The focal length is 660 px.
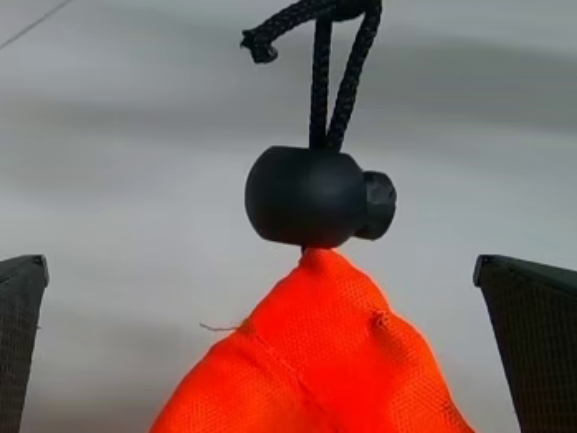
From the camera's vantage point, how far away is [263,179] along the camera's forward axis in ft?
0.335

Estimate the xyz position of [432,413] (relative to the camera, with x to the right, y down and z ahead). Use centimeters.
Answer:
(1.9, 2.7, 9.0)

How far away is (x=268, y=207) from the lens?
0.102 metres

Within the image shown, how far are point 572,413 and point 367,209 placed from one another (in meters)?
0.039

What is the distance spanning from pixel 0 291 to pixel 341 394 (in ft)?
0.164

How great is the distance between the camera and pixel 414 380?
0.303 ft

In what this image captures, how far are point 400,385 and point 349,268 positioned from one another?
0.069 ft

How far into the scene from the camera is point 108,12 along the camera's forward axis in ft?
1.090

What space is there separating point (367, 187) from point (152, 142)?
6.49 inches

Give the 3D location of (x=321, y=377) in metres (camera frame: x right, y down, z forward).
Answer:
(0.005, 0.024, 0.098)

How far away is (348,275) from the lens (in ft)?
0.342

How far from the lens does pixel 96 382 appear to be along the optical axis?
0.161m

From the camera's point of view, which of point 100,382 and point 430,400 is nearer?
point 430,400

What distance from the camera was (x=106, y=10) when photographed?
33.3cm

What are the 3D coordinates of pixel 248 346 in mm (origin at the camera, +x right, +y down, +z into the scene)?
(-6, 20, 101)

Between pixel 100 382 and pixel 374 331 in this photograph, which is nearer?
pixel 374 331

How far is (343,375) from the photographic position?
0.097 m

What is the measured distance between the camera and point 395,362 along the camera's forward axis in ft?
0.310
